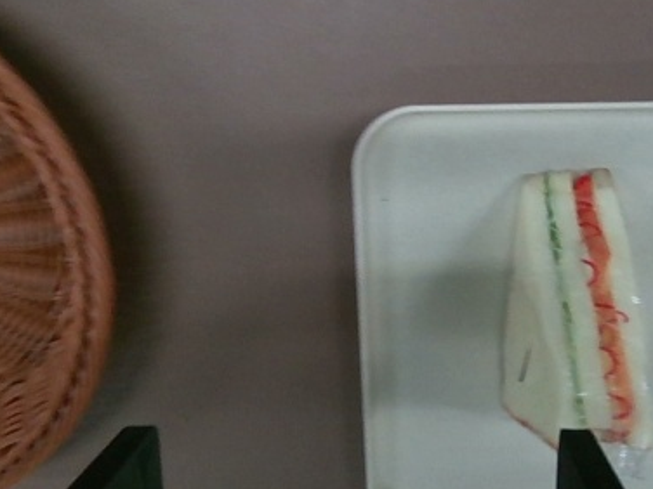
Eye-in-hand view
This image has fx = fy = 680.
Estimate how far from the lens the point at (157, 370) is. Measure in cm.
Roughly 41.1 cm.

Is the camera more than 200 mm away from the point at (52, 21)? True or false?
true

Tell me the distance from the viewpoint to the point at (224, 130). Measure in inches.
The point at (224, 130) sits about 14.4 in away.

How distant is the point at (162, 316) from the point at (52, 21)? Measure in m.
Estimated: 0.167 m.

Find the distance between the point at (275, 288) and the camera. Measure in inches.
Looks like 15.3 in.

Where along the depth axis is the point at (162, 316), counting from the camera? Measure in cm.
40.0 cm.

